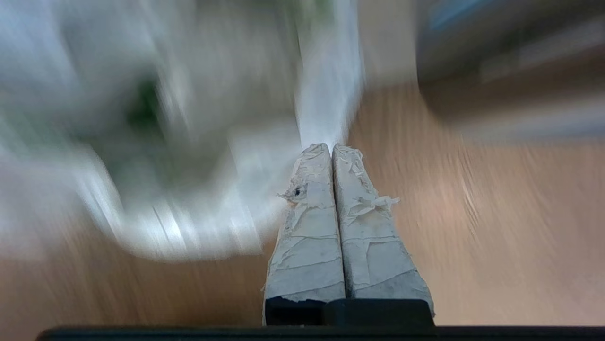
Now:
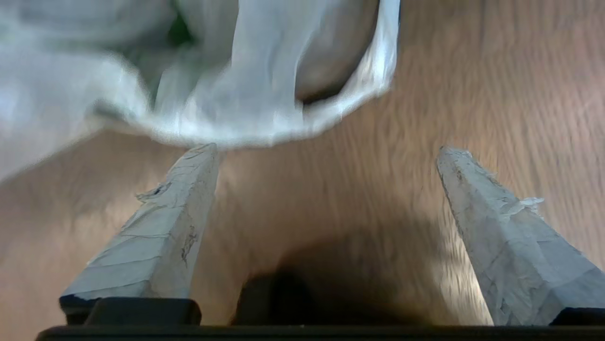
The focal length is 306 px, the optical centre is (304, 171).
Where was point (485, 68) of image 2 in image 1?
[380, 176]
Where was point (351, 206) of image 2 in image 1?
[255, 274]
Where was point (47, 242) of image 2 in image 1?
out of view
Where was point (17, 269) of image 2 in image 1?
out of view
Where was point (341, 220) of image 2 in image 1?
[243, 287]
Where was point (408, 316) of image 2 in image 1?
out of view
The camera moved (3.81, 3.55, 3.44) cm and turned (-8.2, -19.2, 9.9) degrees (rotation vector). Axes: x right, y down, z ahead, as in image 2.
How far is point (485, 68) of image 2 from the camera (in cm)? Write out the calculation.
Same point in image 1: (380, 176)
Lens distortion: small
Without the rotation = (380, 176) rotated by (8.2, 19.2, -9.9) degrees = (501, 104)
Shift in y = 104 − 68 = 36 px
Pixels from centre = 104 − 171 = -67 px
Depth = (focal length × move down − pixels from centre × move ahead) ÷ shift = (306 × 3.55 − (-67) × 3.44) ÷ 36 = (1086.3 − (-230.48)) ÷ 36 = 1316.78 ÷ 36 = 36.6 cm
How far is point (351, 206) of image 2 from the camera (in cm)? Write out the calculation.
Same point in image 1: (255, 274)
Lens distortion: small
Without the rotation = (255, 274) rotated by (8.2, 19.2, -9.9) degrees = (372, 226)
Shift in x = 372 − 351 = 21 px
Pixels from centre = 372 − 304 = 68 px
Depth = (focal length × move right − pixels from centre × move ahead) ÷ shift = (306 × 3.81 − 68 × 3.44) ÷ 21 = (1165.86 − 233.92) ÷ 21 = 931.94 ÷ 21 = 44.4 cm
